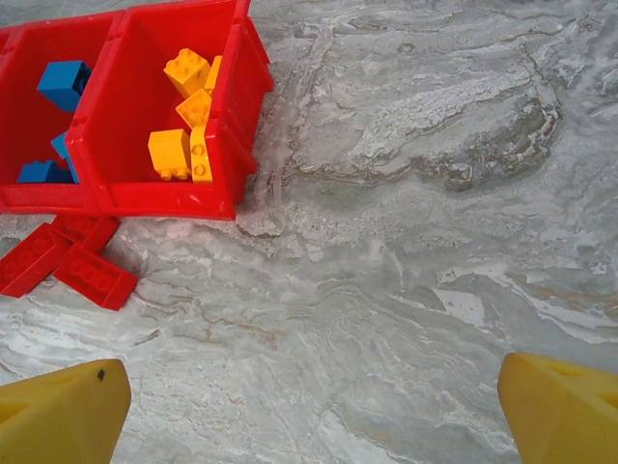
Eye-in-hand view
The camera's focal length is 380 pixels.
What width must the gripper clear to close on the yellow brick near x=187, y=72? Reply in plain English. Probably around 3.4 cm.
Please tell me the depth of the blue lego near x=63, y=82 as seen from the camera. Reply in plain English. The blue lego near x=63, y=82 sits about 33.5 cm away.
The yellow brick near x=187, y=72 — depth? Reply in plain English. The camera is 33.7 cm from the yellow brick near x=187, y=72.
